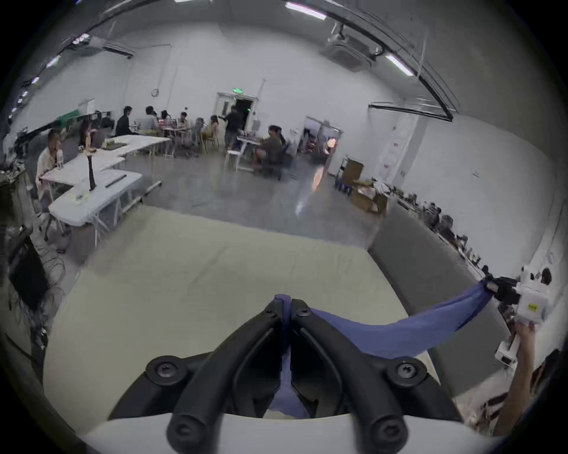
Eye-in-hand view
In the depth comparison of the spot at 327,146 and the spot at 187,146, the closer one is the spot at 187,146.
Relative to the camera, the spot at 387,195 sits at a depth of 4.19 metres.
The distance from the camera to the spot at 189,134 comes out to 3.54 metres.
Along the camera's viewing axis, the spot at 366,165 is 7.09 metres out.
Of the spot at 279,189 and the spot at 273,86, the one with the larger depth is the spot at 273,86.
